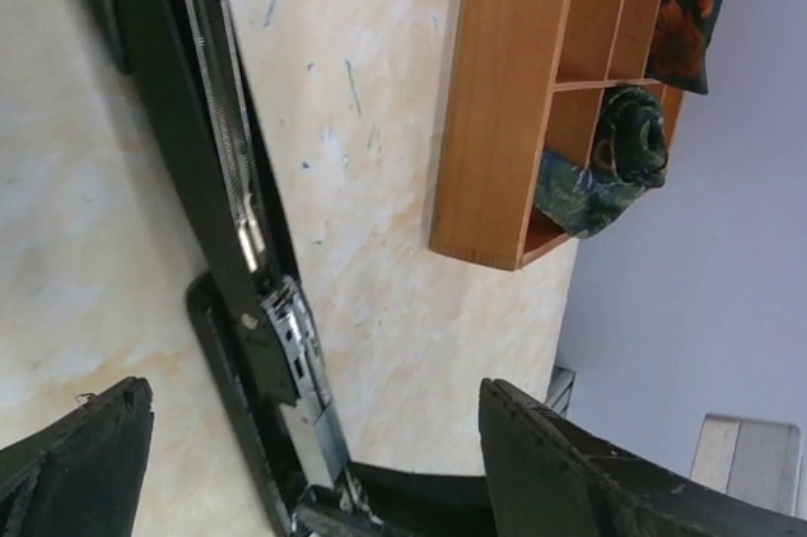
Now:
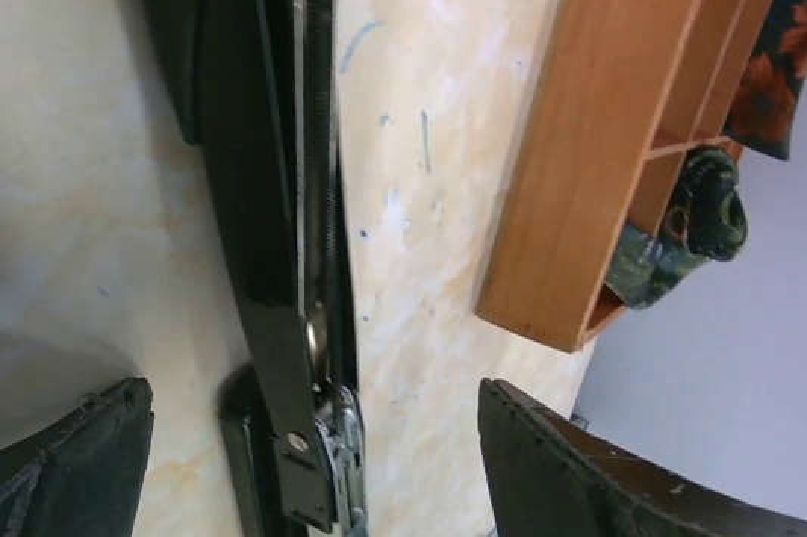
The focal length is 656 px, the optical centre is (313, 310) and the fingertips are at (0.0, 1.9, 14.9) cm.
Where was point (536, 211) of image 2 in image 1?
[469, 148]
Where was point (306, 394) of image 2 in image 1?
[249, 279]
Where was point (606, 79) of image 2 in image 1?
[510, 25]
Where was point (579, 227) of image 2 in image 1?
[505, 157]
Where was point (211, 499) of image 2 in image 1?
[197, 396]
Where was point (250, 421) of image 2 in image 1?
[213, 313]
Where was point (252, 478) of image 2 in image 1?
[229, 375]
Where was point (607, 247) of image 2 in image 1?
[531, 171]
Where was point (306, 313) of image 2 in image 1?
[237, 212]
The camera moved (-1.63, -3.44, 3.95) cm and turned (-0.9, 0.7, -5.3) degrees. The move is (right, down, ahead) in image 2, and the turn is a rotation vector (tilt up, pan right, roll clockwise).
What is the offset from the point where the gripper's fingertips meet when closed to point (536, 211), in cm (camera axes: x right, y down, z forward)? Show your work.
Same point in image 1: (469, 148)
Lens distortion: small
Without the rotation = (469, 148) rotated by (0.9, -0.7, 5.3) degrees = (476, 152)
Parallax in x = 476 - 536 = -60 px
Pixels from centre = 476 - 313 = 163 px
Depth = (focal length * move right - pixels from centre * move ahead) / parallax = (656 * (-1.63) - 163 * 3.95) / (-60) = (-1069.28 - 643.85) / (-60) = -1713.13 / (-60) = 28.6 cm
Right of the camera = (x - centre x) * depth / focal length = (536 - 313) * 28.6 / 656 = 9.7 cm
Down from the camera = (y - centre y) * depth / focal length = (211 - 310) * 28.6 / 656 = -4.3 cm
Offset = (right, down, depth) - fingertips = (9.7, -4.3, 28.6) - (0.0, 1.9, 14.9) = (9.7, -6.2, 13.7) cm
Between the fingers? no
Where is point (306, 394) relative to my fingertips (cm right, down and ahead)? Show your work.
Same point in image 1: (249, 279)
Lens distortion: small
Without the rotation = (249, 279) rotated by (0.9, -0.7, 5.3) degrees = (244, 262)
Parallax in y = 262 - 394 = -132 px
Pixels from centre = 262 - 310 = -48 px
Depth = (focal length * move down - pixels from centre * move ahead) / parallax = (656 * (-3.44) - (-48) * 3.95) / (-132) = (-2256.64 - (-189.6)) / (-132) = -2067.04 / (-132) = 15.7 cm
Right of the camera = (x - centre x) * depth / focal length = (306 - 313) * 15.7 / 656 = -0.2 cm
Down from the camera = (y - centre y) * depth / focal length = (394 - 310) * 15.7 / 656 = 2.0 cm
Offset = (right, down, depth) - fingertips = (-0.2, 2.0, 15.7) - (0.0, 1.9, 14.9) = (-0.2, 0.1, 0.8) cm
Between the fingers? yes
